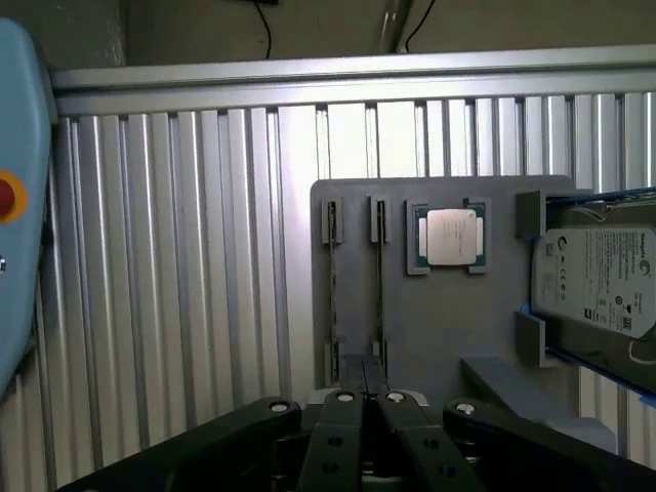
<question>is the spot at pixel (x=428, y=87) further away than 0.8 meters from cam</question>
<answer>No.</answer>
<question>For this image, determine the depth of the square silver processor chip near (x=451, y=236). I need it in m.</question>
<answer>0.304 meters.</answer>
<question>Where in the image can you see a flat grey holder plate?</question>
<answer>(x=429, y=338)</answer>
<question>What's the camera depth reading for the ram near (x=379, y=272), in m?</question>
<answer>0.316 meters.</answer>
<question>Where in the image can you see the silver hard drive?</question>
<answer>(x=601, y=276)</answer>
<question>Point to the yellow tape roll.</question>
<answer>Not visible.</answer>
